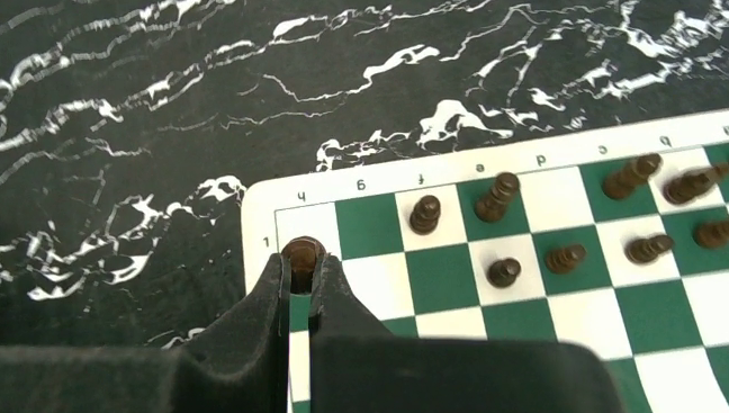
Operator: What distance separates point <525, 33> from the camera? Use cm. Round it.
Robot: 33 cm.
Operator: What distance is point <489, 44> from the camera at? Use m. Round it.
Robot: 0.33 m.
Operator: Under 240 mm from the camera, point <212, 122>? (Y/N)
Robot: N.
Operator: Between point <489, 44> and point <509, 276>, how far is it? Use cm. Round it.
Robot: 16 cm.
